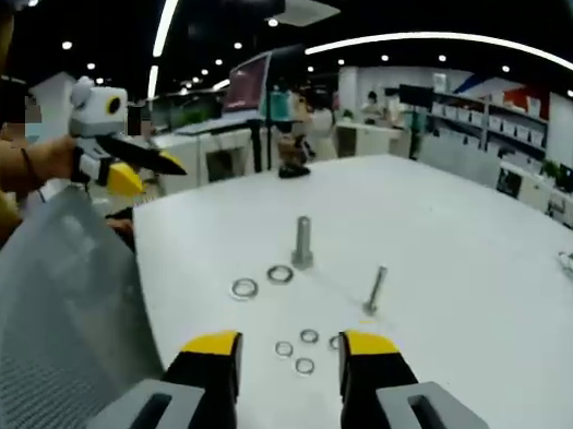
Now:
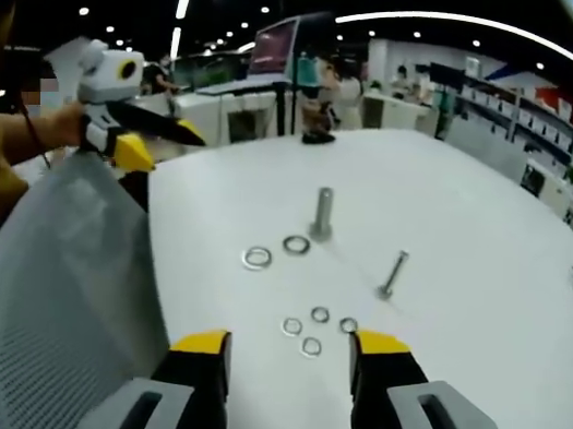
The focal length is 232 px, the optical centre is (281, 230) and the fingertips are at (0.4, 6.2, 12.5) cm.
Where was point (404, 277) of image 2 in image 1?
[386, 291]
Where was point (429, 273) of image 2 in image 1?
[410, 285]
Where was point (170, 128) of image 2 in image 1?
[155, 160]
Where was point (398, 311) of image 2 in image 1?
[385, 324]
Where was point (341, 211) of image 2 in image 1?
[319, 238]
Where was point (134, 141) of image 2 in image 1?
[125, 169]
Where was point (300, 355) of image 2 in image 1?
[293, 375]
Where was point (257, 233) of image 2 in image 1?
[240, 266]
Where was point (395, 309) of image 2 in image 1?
[381, 322]
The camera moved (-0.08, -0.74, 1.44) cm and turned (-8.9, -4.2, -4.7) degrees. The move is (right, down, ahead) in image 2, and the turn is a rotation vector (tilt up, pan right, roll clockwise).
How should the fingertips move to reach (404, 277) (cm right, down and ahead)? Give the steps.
Same point in image 1: (386, 291)
Lens distortion: too large to triangulate
Depth ≈ 23.8 cm
Right of the camera ≈ 14.2 cm
Down from the camera ≈ 5.5 cm
From the fingertips = (right, down, depth) - fingertips = (14.2, 5.5, 23.8) - (0.4, 6.2, 12.5) = (13.8, -0.7, 11.3) cm
Would closing now pinch that exact spot? no
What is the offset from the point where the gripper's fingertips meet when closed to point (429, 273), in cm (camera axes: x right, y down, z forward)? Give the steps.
Same point in image 1: (410, 285)
Lens distortion: too large to triangulate
Depth ≈ 24.1 cm
Right of the camera ≈ 18.3 cm
Down from the camera ≈ 5.3 cm
From the fingertips = (right, down, depth) - fingertips = (18.3, 5.3, 24.1) - (0.4, 6.2, 12.5) = (17.9, -0.9, 11.6) cm
Would closing now pinch that exact spot? no
